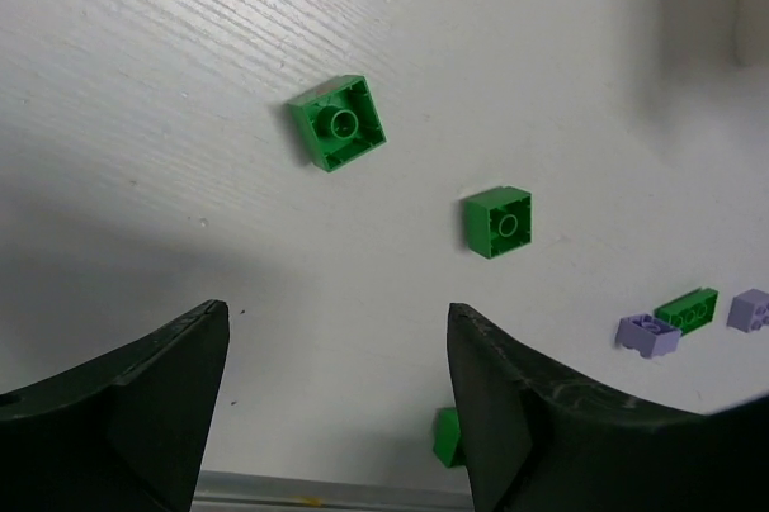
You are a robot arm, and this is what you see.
1. If a function returns true when its first argument is farther from the camera, does `check(the small green lego at pixel [690, 309], the green brick at pixel [335, 115])` return true?
A: yes B: no
A
2. If the items were listed from top to bottom as they appear in the image, would the small green lego at pixel [690, 309] come before the green brick at pixel [335, 115]?
A: yes B: no
B
3. Would moving the small green lego at pixel [690, 309] a bit to the right, as the camera sees it, bring it sideways closer to the green brick at pixel [335, 115]?
A: no B: yes
A
4. From the camera's viewpoint, should the green brick at pixel [335, 115] be moved left or right to close the sideways gap to the small green lego at pixel [690, 309]?
A: left B: right
B
5. Suppose the small green lego at pixel [690, 309] and the green brick at pixel [335, 115] traded spots. Would the small green lego at pixel [690, 309] then be farther from the camera than the green brick at pixel [335, 115]?
A: yes B: no
B
6. If the camera rolled a half turn around its lens axis, which side of the image would the lavender brick at pixel [644, 333] be on, right or left?
A: right B: left
B
